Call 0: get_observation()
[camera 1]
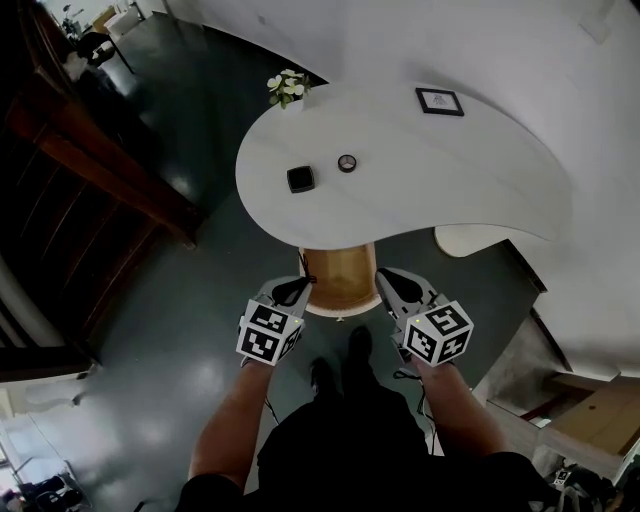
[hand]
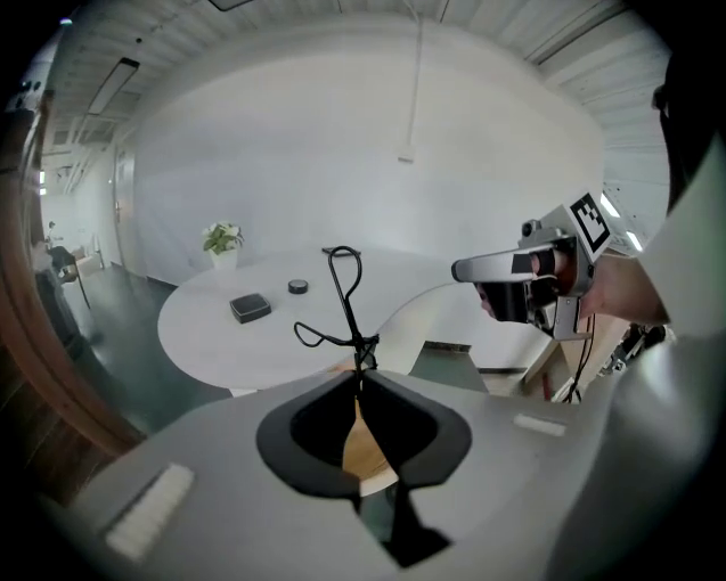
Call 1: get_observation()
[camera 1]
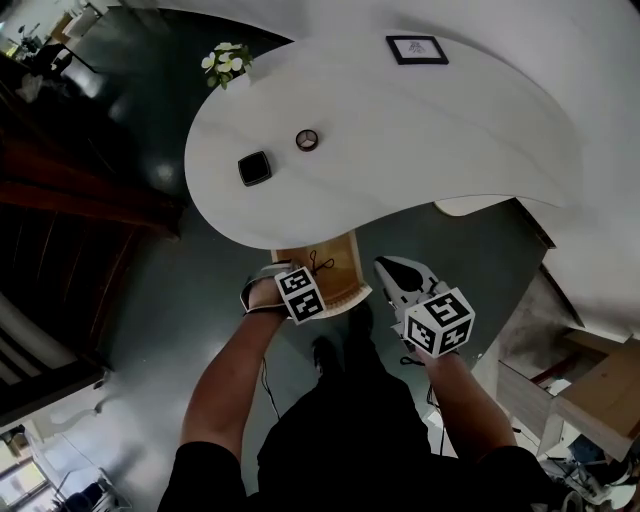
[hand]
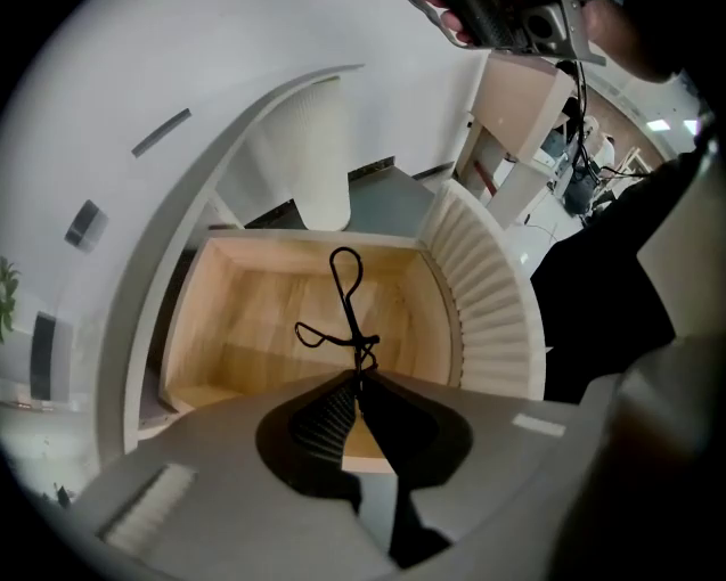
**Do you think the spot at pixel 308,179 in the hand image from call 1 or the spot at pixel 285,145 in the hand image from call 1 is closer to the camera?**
Looking at the spot at pixel 308,179 in the hand image from call 1 and the spot at pixel 285,145 in the hand image from call 1, the camera sits closer to the spot at pixel 285,145 in the hand image from call 1.

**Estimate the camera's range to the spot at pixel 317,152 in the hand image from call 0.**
From the lens, the spot at pixel 317,152 in the hand image from call 0 is about 86.2 centimeters away.

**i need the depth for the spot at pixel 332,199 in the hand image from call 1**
The distance from the camera to the spot at pixel 332,199 in the hand image from call 1 comes out to 75.0 centimeters.

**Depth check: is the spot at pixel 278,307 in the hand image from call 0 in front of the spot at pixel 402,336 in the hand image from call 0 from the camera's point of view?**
Yes.

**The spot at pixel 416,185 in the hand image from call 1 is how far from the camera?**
The distance from the camera to the spot at pixel 416,185 in the hand image from call 1 is 112.5 centimeters.

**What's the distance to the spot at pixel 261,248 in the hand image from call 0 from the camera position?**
The spot at pixel 261,248 in the hand image from call 0 sits 114.2 centimeters from the camera.

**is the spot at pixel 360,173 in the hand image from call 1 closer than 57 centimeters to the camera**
No.

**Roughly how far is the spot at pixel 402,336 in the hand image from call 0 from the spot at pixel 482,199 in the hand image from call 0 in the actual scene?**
Between the spot at pixel 402,336 in the hand image from call 0 and the spot at pixel 482,199 in the hand image from call 0, the distance is 100.7 centimeters.

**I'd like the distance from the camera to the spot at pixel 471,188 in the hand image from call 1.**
As far as I can tell, the spot at pixel 471,188 in the hand image from call 1 is 171.7 centimeters from the camera.

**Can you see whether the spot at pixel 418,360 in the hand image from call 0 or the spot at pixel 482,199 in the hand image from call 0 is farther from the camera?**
Looking at the spot at pixel 418,360 in the hand image from call 0 and the spot at pixel 482,199 in the hand image from call 0, the one further back is the spot at pixel 418,360 in the hand image from call 0.

